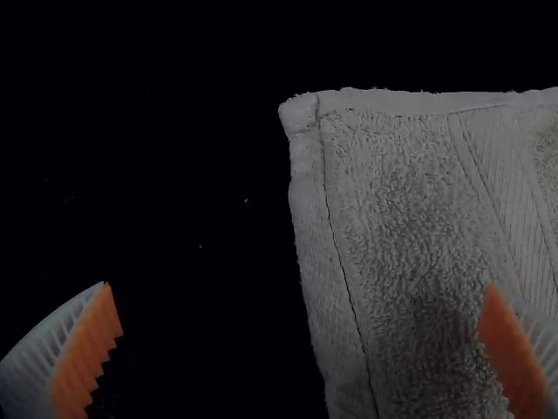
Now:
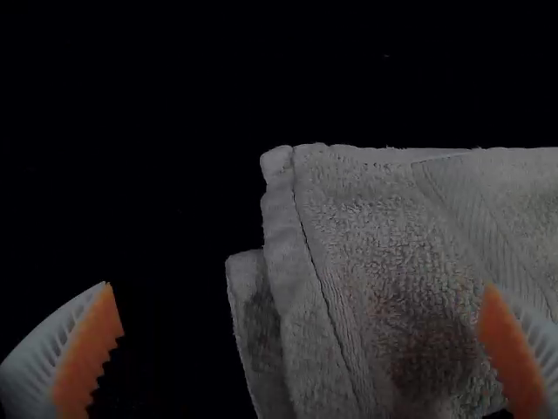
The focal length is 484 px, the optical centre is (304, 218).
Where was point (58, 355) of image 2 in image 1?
on the gripper
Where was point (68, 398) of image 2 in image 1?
on the gripper
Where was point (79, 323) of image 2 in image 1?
on the gripper
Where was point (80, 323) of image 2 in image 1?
on the gripper
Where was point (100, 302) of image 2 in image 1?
on the gripper
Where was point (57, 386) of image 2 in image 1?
on the gripper
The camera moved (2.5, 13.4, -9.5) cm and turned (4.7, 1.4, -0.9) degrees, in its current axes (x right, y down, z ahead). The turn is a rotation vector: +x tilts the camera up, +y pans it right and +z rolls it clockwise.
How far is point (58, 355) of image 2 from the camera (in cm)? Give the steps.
In image 1: it moves with the camera, so can't triangulate
Depth ≈ 9.1 cm
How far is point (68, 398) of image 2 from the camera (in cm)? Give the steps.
In image 1: it moves with the camera, so can't triangulate
Depth ≈ 8.7 cm
